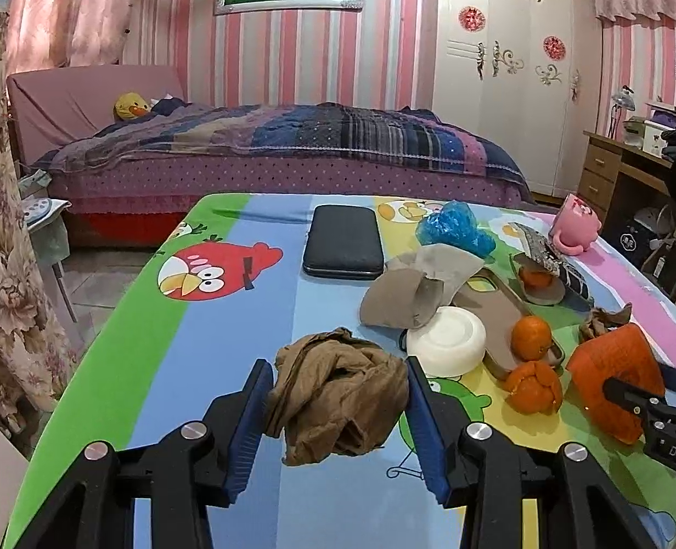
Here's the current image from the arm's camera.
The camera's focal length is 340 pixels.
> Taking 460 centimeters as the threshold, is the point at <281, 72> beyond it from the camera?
No
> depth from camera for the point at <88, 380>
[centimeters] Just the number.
19.3
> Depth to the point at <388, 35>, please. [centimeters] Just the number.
244.2
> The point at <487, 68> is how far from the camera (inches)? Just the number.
80.3
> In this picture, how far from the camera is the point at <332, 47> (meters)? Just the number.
2.520
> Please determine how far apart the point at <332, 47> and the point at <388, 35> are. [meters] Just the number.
0.518
